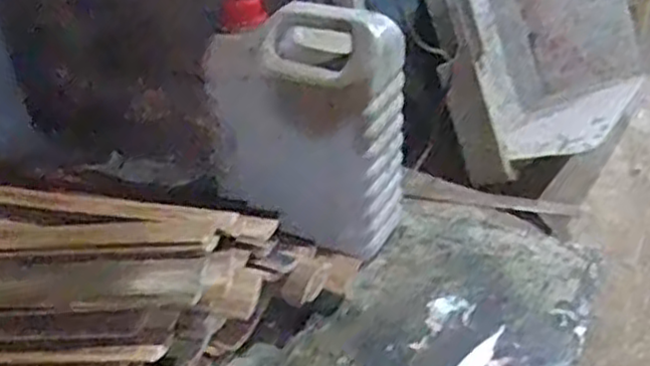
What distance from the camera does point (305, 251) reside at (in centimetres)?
65.7

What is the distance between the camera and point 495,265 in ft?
2.32

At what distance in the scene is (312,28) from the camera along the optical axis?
0.64 metres

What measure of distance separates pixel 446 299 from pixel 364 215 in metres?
0.10

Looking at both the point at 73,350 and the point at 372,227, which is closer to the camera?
the point at 73,350

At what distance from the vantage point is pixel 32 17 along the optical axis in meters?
0.86

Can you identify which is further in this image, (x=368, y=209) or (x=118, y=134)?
(x=118, y=134)

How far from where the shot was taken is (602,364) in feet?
3.66

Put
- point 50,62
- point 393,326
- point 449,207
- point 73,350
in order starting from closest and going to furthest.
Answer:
1. point 73,350
2. point 393,326
3. point 50,62
4. point 449,207

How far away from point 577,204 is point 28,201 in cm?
84.9

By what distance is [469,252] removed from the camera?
0.72 m

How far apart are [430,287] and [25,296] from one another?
35.6 centimetres

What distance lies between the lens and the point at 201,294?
1.608ft

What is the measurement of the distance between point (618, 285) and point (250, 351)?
72.1 cm

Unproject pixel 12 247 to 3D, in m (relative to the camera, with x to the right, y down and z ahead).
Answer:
(-0.232, 0.048, 0.543)

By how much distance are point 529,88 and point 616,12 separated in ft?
0.67

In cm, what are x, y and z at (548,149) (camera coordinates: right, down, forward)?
(32.7, -4.9, 111.2)

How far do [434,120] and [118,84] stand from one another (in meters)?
0.52

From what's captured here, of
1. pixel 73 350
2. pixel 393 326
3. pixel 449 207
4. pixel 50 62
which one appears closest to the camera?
pixel 73 350

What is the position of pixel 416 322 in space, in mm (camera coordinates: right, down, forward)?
(80, 122, 653)

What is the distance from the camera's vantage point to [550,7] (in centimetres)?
136.4

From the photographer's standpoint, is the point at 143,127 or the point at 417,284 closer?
the point at 417,284

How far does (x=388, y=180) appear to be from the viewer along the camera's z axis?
0.70m
